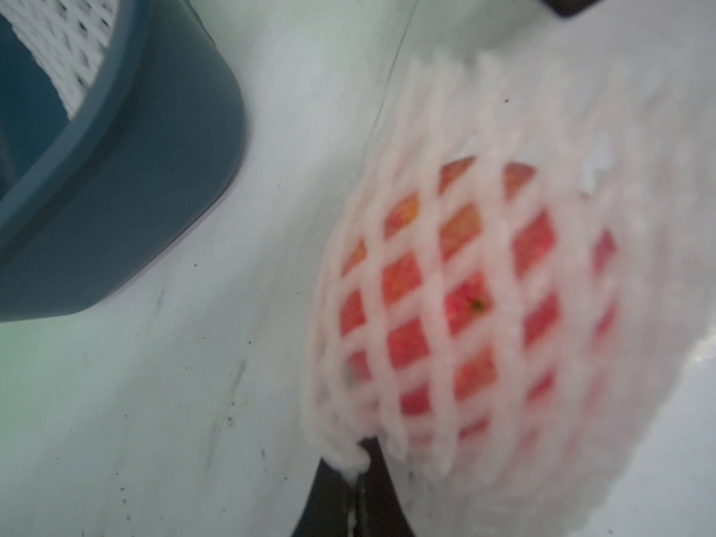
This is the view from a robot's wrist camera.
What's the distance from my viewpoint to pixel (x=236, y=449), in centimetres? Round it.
12 centimetres
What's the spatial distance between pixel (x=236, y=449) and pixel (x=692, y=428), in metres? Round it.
0.15 metres
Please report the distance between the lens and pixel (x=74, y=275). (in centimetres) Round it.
11 centimetres
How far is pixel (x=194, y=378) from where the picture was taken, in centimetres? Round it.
13 centimetres
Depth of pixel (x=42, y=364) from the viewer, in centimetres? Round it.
15 centimetres
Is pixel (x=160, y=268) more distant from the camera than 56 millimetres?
yep
